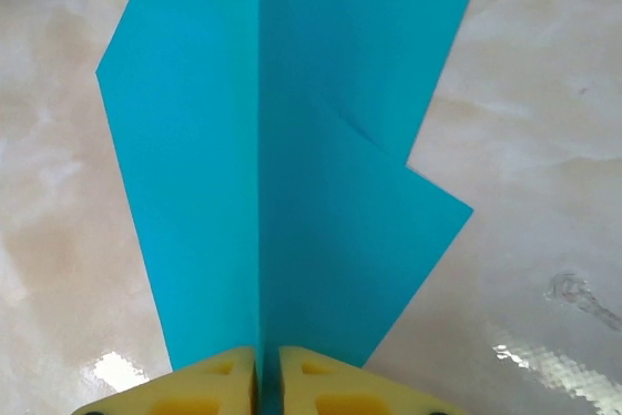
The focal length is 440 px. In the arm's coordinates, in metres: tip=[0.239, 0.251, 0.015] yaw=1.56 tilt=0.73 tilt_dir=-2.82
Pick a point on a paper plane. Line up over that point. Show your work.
Paper plane: pixel (301, 153)
Where the gripper would land: (279, 362)
Offset right in the image ≈ 0.007 m
Offset up in the image ≈ 0.049 m
Image right, in the arm's axes = (cos(yaw), sin(yaw)) = (cos(1.56), sin(1.56)) = (0.011, 1.000)
Image up, in the arm's axes = (-sin(yaw), cos(yaw)) = (-1.000, 0.011)
Move = offset right × image right + offset up × image up = 0.007 × (0.011, 1.000) + 0.049 × (-1.000, 0.011) = (-0.049, 0.008) m
Goal = tip + move = (0.239, 0.251) + (-0.049, 0.008) = (0.190, 0.259) m
Length of the move = √((-0.049)² + 0.008²) = 0.050 m
Lined up to begin with (within 0.02 m)? 0.050 ≥ 0.02, so no
